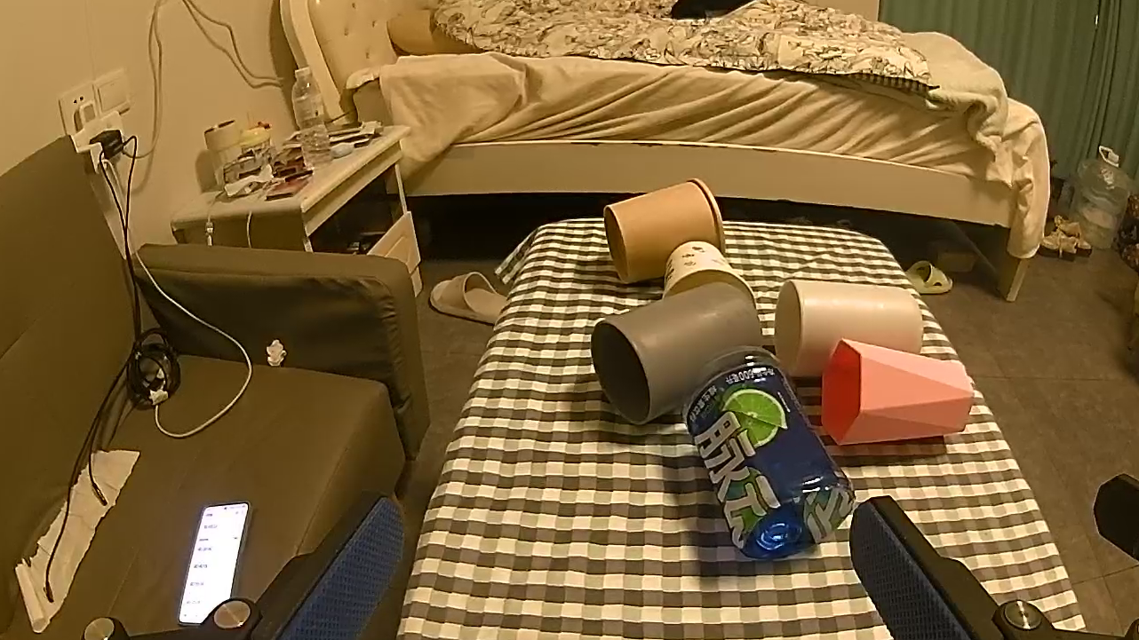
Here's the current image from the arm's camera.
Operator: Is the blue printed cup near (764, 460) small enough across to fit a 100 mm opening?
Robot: yes
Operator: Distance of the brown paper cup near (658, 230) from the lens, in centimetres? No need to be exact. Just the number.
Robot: 46
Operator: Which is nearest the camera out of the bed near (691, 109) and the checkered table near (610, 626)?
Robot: checkered table
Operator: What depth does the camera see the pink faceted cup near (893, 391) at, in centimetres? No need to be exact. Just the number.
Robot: 31
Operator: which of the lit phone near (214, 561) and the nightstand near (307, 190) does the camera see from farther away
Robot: nightstand
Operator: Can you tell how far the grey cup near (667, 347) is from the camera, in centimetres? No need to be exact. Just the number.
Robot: 33
